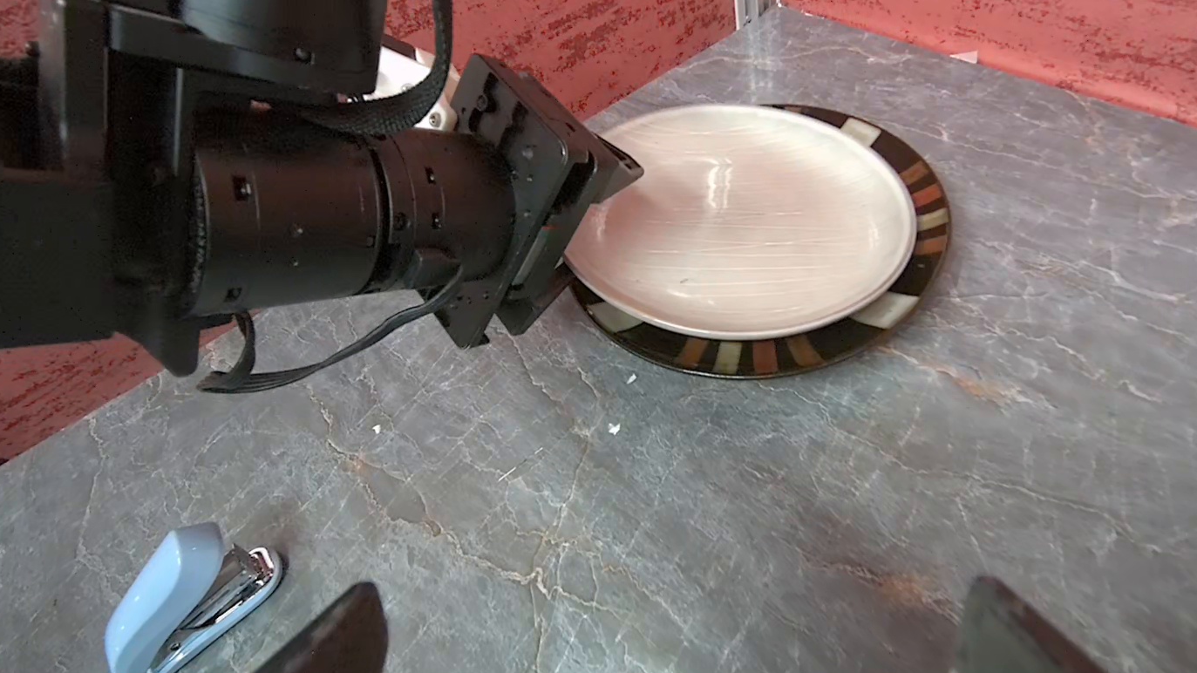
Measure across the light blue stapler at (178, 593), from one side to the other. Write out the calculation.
Physical size ≈ 4.6 cm
Edges: (150, 557), (215, 639)
Size in pixels = √((215 - 150)² + (639 - 557)²) = 105 px
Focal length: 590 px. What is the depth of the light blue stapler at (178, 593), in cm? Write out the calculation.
Distance = focal length · physical size / size in pixels = 590 · 4.6 / 105 = 25.8 cm
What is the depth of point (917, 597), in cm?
22.4
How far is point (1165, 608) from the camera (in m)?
0.210
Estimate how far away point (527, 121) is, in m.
0.224
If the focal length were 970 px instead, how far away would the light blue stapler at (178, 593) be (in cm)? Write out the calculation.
Distance = focal length · physical size / size in pixels = 970 · 4.6 / 105 = 42.5 cm
